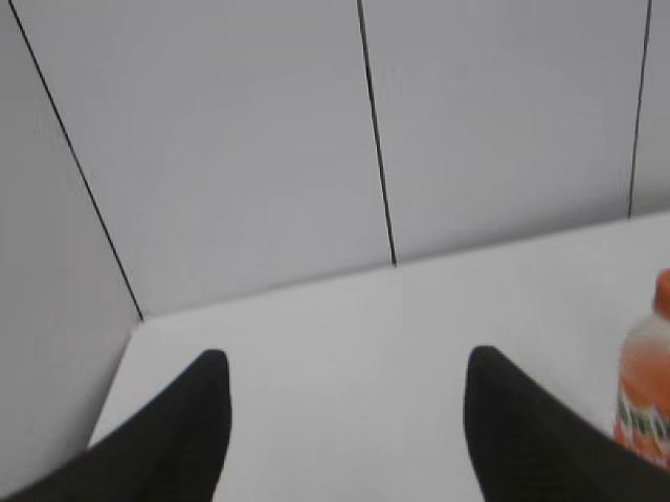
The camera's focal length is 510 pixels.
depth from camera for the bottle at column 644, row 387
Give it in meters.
Around 0.314 meters.
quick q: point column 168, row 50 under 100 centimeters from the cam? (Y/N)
Y
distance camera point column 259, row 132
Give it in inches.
Approximately 27.2 inches.
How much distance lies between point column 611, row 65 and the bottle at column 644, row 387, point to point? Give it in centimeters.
53.0 centimeters
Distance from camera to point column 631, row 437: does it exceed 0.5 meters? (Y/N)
N
